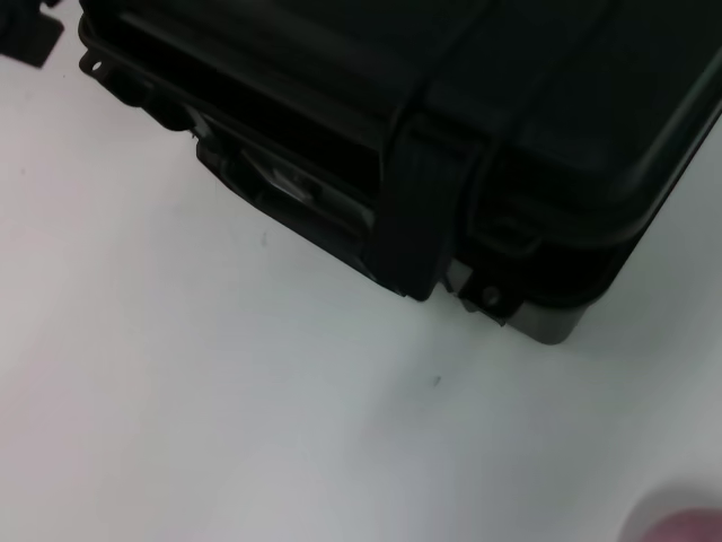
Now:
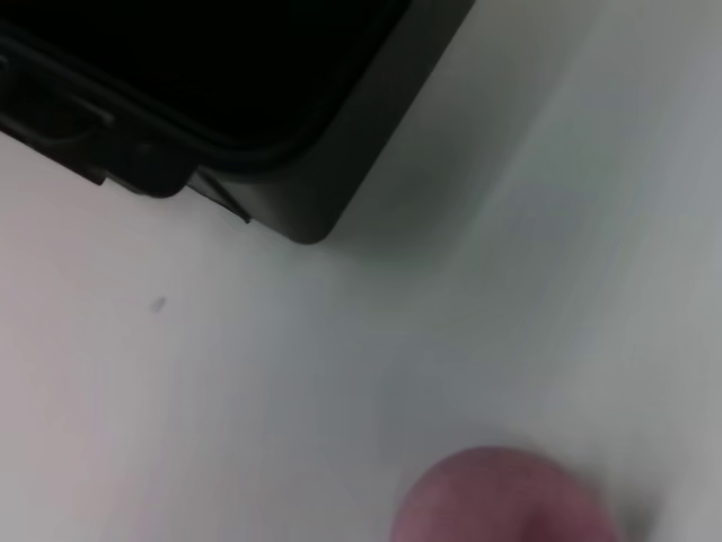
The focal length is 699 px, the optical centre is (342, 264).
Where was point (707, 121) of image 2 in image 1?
out of view
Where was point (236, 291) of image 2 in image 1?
[493, 376]
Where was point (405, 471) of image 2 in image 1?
[623, 521]
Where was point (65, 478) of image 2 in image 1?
[369, 500]
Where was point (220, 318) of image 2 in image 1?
[481, 395]
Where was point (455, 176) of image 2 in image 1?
[662, 300]
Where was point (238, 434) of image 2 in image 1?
[494, 481]
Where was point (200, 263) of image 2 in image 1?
[466, 353]
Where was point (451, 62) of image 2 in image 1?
[658, 217]
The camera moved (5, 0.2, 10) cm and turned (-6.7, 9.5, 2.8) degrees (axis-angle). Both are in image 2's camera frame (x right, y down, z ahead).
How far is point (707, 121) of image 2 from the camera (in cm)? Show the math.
In image 1: out of view, so can't triangulate
Estimated depth ≈ 23.2 cm
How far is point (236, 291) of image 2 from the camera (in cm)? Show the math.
In image 1: (493, 376)
Lens distortion: small
Without the rotation = (493, 376) rotated by (6.7, -9.5, -2.8) degrees = (377, 287)
Shift in x = 377 - 236 = 141 px
Pixels from centre = 377 - 342 = 35 px
Depth = (focal length · move right - pixels from centre · move ahead) / shift = (699 · 5 - 35 · 10) / 141 = (3495 - 350) / 141 = 3145 / 141 = 22.3 cm
